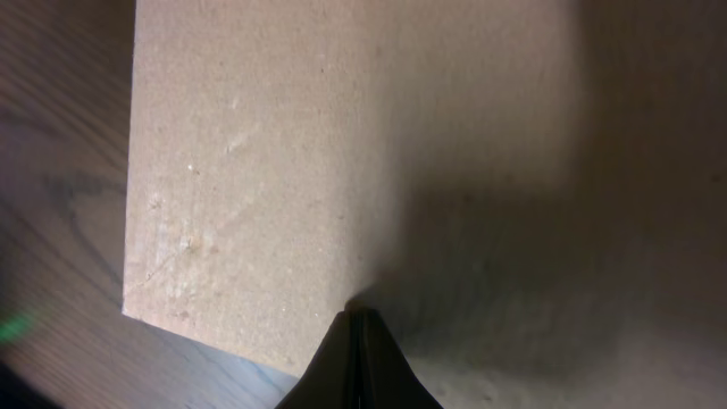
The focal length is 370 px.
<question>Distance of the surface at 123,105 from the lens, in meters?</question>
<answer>Roughly 0.210 meters.</answer>
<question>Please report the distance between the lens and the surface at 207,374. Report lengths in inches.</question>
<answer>Maybe 9.5 inches.</answer>
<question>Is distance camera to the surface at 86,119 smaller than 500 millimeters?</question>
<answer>yep</answer>
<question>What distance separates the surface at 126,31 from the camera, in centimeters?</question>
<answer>I'd say 20.1 centimeters.</answer>
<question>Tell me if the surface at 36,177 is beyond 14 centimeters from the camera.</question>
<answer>yep</answer>
